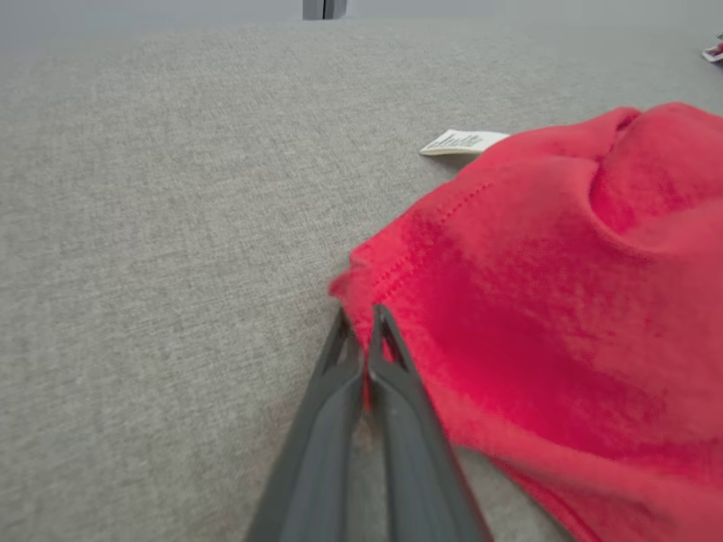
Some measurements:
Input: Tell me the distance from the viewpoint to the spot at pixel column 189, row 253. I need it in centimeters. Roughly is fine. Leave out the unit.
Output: 11
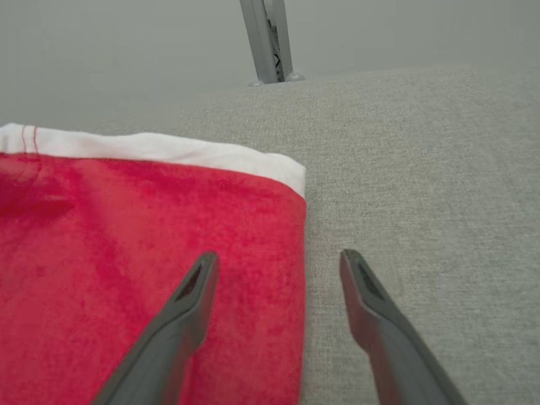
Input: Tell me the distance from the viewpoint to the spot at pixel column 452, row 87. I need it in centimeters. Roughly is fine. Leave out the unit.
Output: 22
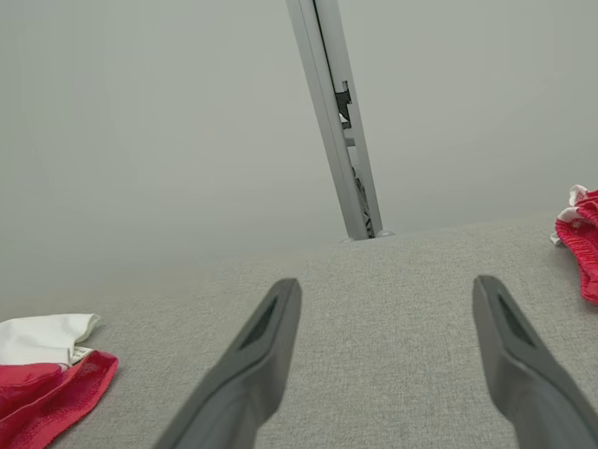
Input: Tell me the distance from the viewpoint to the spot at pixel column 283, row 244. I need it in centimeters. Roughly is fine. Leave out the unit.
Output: 78
